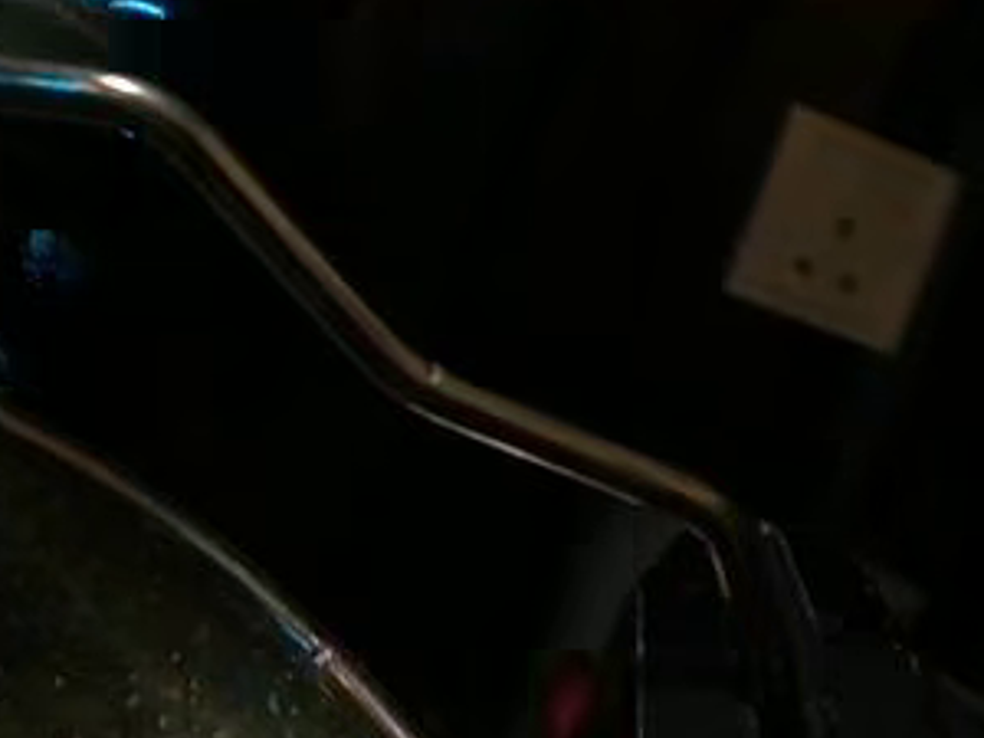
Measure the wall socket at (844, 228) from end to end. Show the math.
Actual size: about 8.3 cm
Edge pixels: (807, 324), (880, 137)
Size in pixels = sqrt((880 - 807)^2 + (324 - 137)^2) = 201 px
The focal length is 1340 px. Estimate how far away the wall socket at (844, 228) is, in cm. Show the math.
Distance = focal length * actual size / size in pixels = 1340 * 8.3 / 201 = 55.3 cm
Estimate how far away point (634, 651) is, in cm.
8.7
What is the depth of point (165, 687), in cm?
16.6
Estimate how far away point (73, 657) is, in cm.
16.1
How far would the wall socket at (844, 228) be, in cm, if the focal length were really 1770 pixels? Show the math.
Distance = focal length * actual size / size in pixels = 1770 * 8.3 / 201 = 73.1 cm
